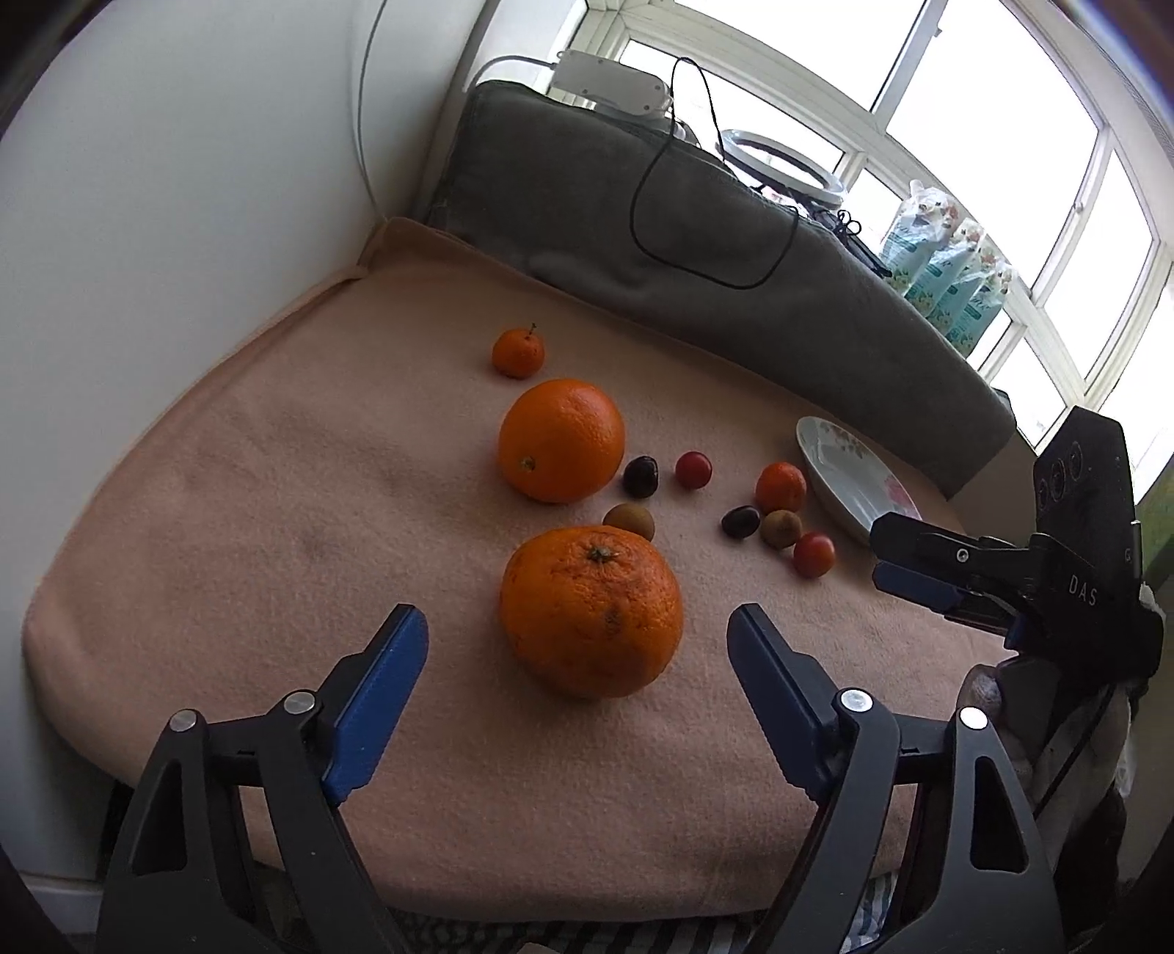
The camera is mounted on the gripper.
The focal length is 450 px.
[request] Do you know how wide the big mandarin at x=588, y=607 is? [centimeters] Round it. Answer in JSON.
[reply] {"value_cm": 7}
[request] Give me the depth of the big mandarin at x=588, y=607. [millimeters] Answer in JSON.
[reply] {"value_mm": 144}
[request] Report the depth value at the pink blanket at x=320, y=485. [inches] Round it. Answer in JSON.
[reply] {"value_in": 7}
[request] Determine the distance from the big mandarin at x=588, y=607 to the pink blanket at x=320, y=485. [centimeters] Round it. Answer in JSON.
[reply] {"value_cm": 14}
